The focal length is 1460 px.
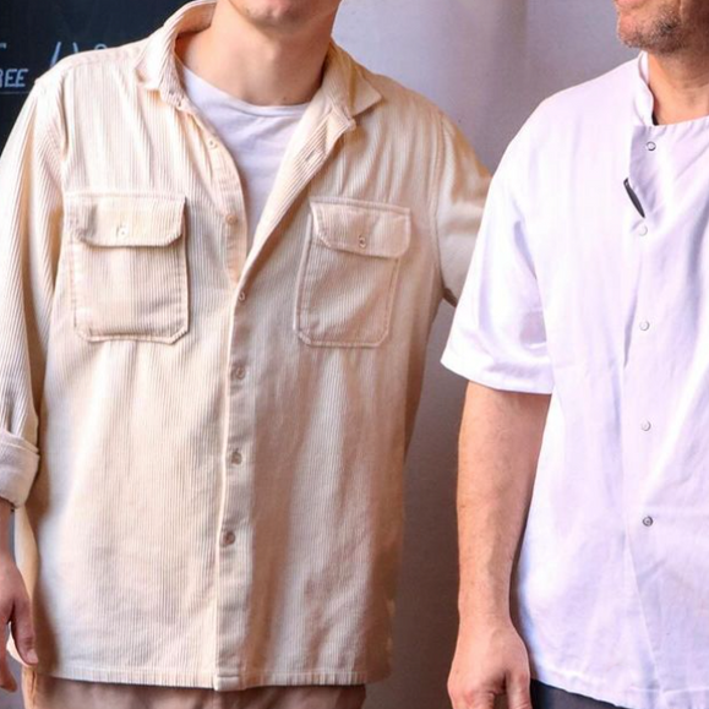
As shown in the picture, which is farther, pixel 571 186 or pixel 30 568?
pixel 30 568

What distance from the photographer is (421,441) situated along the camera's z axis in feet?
8.31

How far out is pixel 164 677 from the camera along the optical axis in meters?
1.87

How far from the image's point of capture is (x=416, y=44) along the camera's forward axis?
8.04 feet

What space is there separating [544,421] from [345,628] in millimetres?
424

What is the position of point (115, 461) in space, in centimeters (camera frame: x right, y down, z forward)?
(-30, 13, 187)

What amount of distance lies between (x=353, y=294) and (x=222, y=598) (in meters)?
0.42

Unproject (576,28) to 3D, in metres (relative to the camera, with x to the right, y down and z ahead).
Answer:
(0.37, -0.55, 2.43)

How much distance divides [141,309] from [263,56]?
36cm

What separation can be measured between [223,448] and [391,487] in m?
0.26

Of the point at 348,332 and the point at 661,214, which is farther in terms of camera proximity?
the point at 348,332

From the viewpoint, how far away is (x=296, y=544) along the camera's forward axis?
1918 mm

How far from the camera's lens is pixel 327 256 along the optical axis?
190 cm

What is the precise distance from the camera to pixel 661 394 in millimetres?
1550

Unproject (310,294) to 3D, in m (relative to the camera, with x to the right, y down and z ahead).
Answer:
(-0.06, -0.08, 1.89)

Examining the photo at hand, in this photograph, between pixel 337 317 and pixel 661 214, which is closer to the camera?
pixel 661 214

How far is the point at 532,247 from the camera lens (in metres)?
1.67

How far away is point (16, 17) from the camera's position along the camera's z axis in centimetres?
247

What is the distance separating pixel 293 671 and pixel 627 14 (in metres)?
0.93

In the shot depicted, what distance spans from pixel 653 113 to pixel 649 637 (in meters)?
0.58

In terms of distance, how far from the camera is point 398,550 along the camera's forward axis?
2.02m
